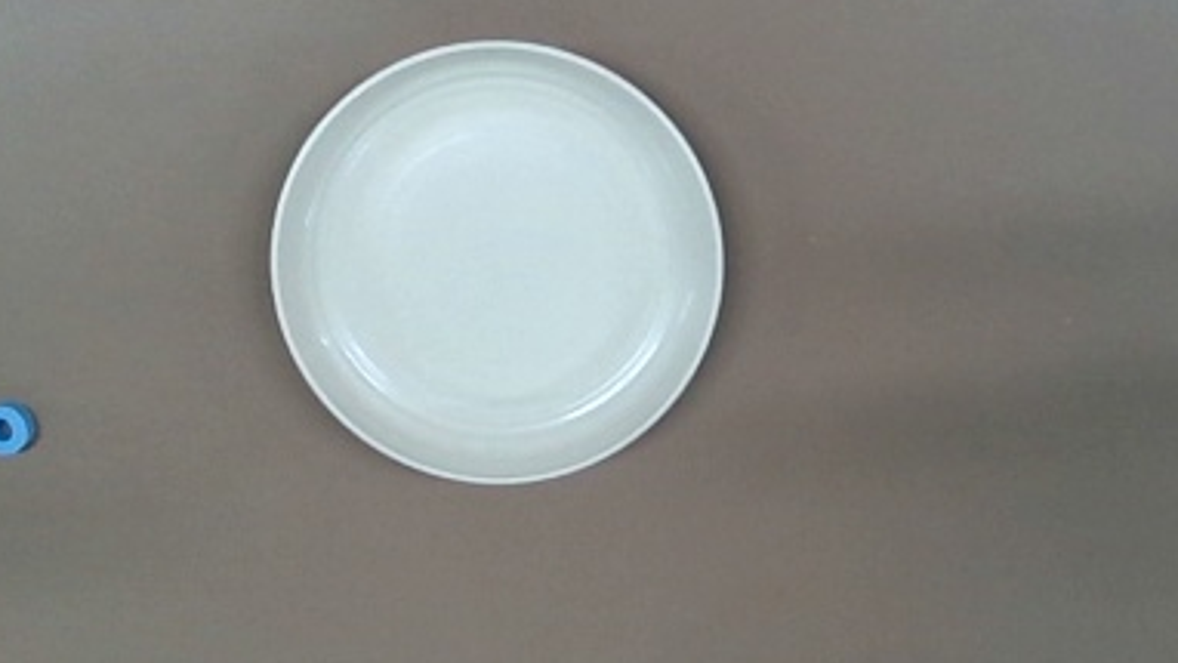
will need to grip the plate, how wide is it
~0.198 m.

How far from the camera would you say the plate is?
~0.539 m.

